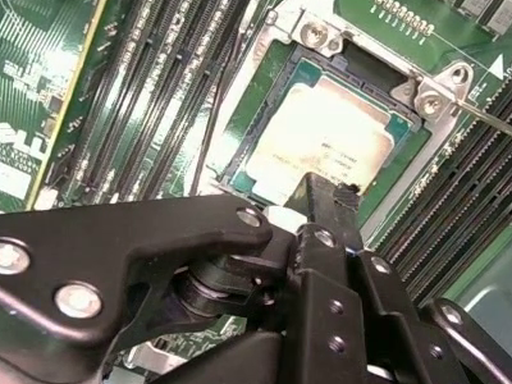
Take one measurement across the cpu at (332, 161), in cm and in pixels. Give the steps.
True span ≈ 4.2 cm
Endpoints: (270, 122), (368, 184)
Span in pixels = √((368 - 270)² + (184 - 122)²) = 116 px
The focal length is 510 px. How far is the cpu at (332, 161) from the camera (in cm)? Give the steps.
Depth = focal length · true span / span in pixels = 510 · 4.2 / 116 = 18.5 cm
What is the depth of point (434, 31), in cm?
16.4
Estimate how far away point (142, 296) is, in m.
0.10
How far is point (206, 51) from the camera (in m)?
0.17
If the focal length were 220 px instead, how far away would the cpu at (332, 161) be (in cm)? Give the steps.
Depth = focal length · true span / span in pixels = 220 · 4.2 / 116 = 8.0 cm
